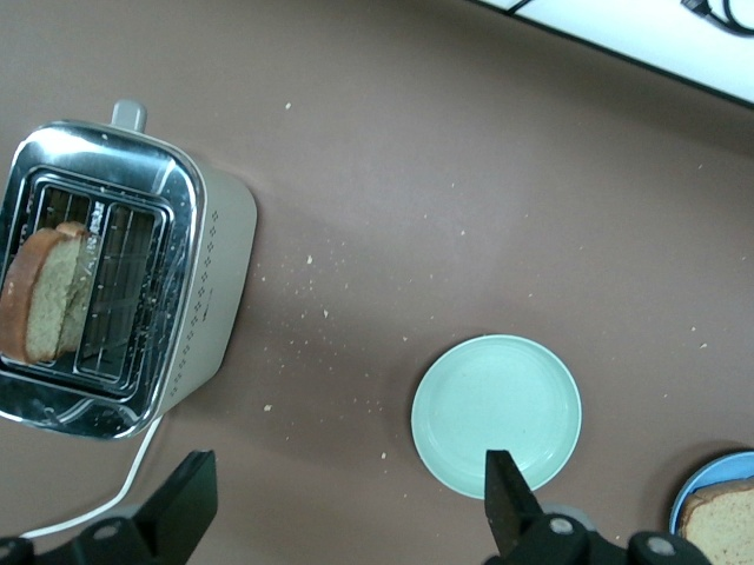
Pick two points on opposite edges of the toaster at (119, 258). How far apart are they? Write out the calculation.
Real size: about 24.4 cm
Edge pixels: (84, 435), (144, 134)
Size in pixels = sqrt((144 - 84)^2 + (435 - 134)^2) = 307 px
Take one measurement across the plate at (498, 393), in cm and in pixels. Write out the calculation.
Real size: about 19.9 cm
Edge pixels: (413, 429), (580, 400)
Size in pixels = sqrt((580 - 413)^2 + (429 - 400)^2) = 169 px
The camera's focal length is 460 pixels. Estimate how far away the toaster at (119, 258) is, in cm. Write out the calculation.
Distance = focal length * real size / size in pixels = 460 * 24.4 / 307 = 36.6 cm
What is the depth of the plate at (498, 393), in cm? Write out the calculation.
Distance = focal length * real size / size in pixels = 460 * 19.9 / 169 = 54.2 cm
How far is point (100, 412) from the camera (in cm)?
36.3
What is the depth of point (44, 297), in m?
0.320
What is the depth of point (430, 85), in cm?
52.0
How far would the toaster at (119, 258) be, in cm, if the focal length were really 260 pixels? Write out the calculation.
Distance = focal length * real size / size in pixels = 260 * 24.4 / 307 = 20.7 cm
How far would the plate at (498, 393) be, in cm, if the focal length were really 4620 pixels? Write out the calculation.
Distance = focal length * real size / size in pixels = 4620 * 19.9 / 169 = 544.0 cm
